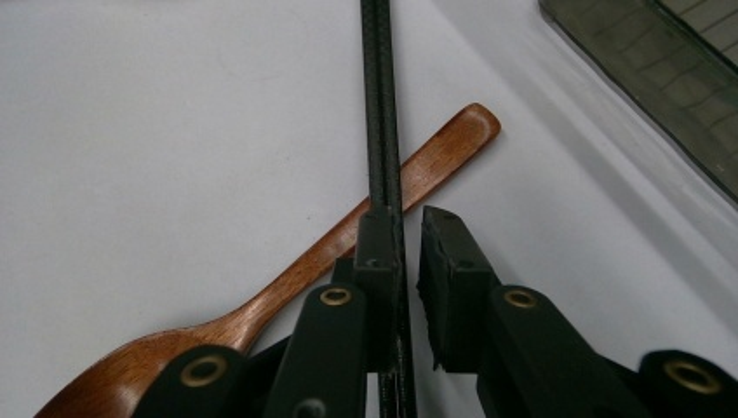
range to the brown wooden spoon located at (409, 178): 4.8 in
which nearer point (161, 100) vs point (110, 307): point (110, 307)
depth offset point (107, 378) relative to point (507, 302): 1.7 in
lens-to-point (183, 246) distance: 5.2 in
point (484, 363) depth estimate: 2.8 in
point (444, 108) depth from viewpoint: 5.6 in
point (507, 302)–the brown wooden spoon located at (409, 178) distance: 2.5 in
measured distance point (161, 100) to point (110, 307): 3.2 in
